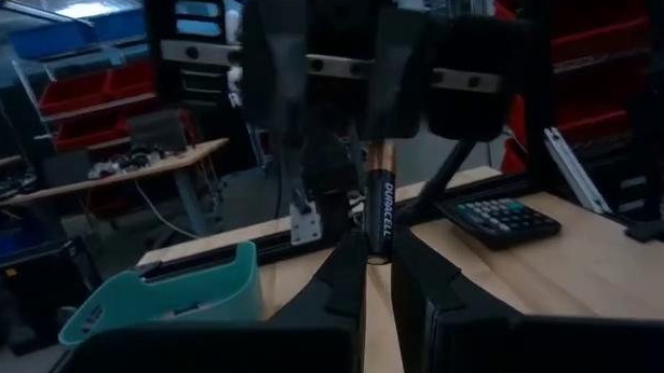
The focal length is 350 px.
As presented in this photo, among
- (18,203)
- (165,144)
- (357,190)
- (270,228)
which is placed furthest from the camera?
(165,144)

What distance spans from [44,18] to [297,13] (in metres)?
4.447

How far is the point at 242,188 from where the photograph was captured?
150.40 inches

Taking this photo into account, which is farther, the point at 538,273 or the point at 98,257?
the point at 98,257

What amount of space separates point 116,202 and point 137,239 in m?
0.374

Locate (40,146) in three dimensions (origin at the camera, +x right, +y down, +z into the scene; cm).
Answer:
(-262.7, -36.5, 314.4)

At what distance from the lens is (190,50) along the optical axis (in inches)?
6.69

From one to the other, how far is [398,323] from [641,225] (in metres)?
0.510

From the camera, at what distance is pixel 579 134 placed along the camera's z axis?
1.375 metres

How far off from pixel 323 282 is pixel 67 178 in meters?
2.883

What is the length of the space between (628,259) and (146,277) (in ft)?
2.240

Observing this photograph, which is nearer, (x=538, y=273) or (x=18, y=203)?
(x=538, y=273)

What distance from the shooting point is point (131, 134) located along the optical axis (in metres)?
2.897

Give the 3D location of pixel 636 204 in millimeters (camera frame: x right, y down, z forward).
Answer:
(537, 31, 603)

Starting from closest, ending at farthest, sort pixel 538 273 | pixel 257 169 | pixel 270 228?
pixel 538 273
pixel 270 228
pixel 257 169

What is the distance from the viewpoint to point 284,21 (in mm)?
145

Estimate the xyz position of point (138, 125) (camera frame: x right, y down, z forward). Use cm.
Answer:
(-158.5, -50.1, 286.7)

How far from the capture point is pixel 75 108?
293.4 cm

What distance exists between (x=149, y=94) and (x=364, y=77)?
3295mm

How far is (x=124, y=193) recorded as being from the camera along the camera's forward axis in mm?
2992

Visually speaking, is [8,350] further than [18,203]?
No

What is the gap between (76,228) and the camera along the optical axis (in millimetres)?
3111

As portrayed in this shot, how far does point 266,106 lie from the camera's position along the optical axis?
0.529ft
